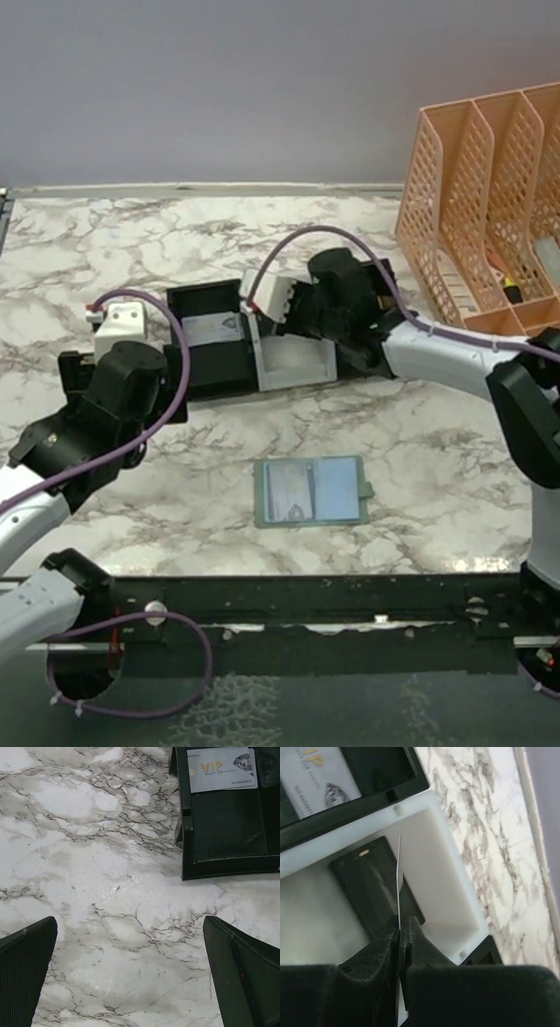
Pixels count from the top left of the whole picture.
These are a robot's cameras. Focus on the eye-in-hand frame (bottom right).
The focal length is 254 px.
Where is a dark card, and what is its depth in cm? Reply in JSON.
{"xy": [375, 884], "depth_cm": 22.1}
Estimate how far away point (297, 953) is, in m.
0.192
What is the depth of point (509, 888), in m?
0.350
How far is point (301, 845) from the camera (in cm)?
12.5
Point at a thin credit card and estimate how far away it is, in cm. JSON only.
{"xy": [397, 888], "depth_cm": 22.9}
